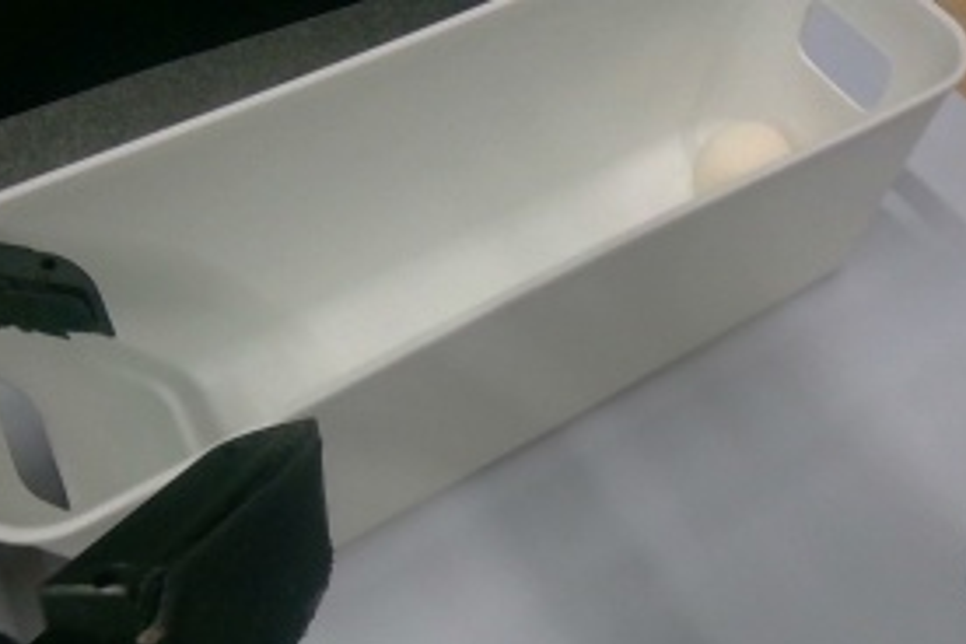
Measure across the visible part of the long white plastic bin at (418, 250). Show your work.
True size: about 12.1 cm
Opposite edges: (374, 52), (525, 440)
Size in pixels = sqrt((525 - 374)^2 + (440 - 52)^2) = 416 px
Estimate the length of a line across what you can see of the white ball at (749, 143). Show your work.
True size: about 3.6 cm
Opposite edges: (694, 170), (779, 129)
Size in pixels = sqrt((779 - 694)^2 + (170 - 129)^2) = 94 px
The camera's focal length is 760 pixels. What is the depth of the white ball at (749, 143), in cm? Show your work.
Distance = focal length * true size / size in pixels = 760 * 3.6 / 94 = 29.1 cm
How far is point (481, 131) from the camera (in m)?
0.257
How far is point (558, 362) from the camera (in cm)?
21.6
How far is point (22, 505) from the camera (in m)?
0.169
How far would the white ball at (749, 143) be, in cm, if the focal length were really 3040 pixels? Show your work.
Distance = focal length * true size / size in pixels = 3040 * 3.6 / 94 = 116.4 cm
